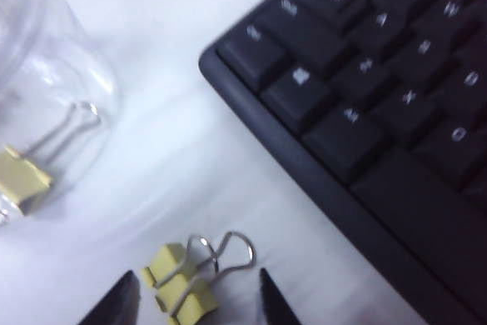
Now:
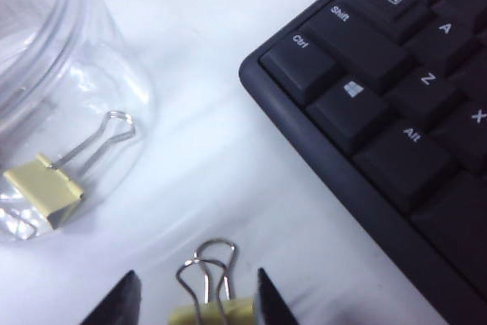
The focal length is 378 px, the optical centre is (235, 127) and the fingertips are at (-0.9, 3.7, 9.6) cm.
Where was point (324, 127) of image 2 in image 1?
[276, 111]
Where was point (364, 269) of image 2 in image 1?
[312, 236]
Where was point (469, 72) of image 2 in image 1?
[402, 57]
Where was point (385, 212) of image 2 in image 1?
[329, 184]
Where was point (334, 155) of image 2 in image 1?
[285, 136]
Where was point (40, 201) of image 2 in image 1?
[10, 190]
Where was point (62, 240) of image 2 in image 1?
[32, 226]
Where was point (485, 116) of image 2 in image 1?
[414, 95]
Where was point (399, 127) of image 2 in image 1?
[341, 108]
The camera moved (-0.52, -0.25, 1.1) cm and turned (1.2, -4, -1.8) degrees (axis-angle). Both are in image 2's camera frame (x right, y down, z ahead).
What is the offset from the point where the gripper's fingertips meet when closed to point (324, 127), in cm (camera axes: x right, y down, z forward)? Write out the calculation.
In image 1: (276, 111)
Lens distortion: small
Without the rotation = (276, 111) rotated by (-1.2, 4, 1.8) degrees = (303, 121)
Parallax in x = 303 − 324 = -21 px
Pixels from centre = 303 − 235 = 68 px
Depth = (focal length × move right − pixels from centre × move ahead) ÷ parallax = (378 × (-0.52) − 68 × 1.1) ÷ (-21) = (-196.56 − 74.8) ÷ (-21) = -271.36 ÷ (-21) = 12.9 cm
Right of the camera = (x − centre x) × depth ÷ focal length = (324 − 235) × 12.9 ÷ 378 = 3.0 cm
Down from the camera = (y − centre y) × depth ÷ focal length = (127 − 127) × 12.9 ÷ 378 = 0.0 cm
Offset = (right, down, depth) − fingertips = (3.0, 0.0, 12.9) − (-0.9, 3.7, 9.6) = (3.9, -3.7, 3.3) cm
Between the fingers? no
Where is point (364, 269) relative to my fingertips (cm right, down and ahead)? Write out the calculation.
In image 1: (312, 236)
Lens distortion: small
Without the rotation = (312, 236) rotated by (-1.2, 4, 1.8) degrees = (337, 249)
Parallax in x = 337 − 364 = -27 px
Pixels from centre = 337 − 235 = 102 px
Depth = (focal length × move right − pixels from centre × move ahead) ÷ parallax = (378 × (-0.52) − 102 × 1.1) ÷ (-27) = (-196.56 − 112.2) ÷ (-27) = -308.76 ÷ (-27) = 11.4 cm
Right of the camera = (x − centre x) × depth ÷ focal length = (364 − 235) × 11.4 ÷ 378 = 3.9 cm
Down from the camera = (y − centre y) × depth ÷ focal length = (269 − 127) × 11.4 ÷ 378 = 4.3 cm
Offset = (right, down, depth) − fingertips = (3.9, 4.3, 11.4) − (-0.9, 3.7, 9.6) = (4.8, 0.6, 1.8) cm
Between the fingers? maybe
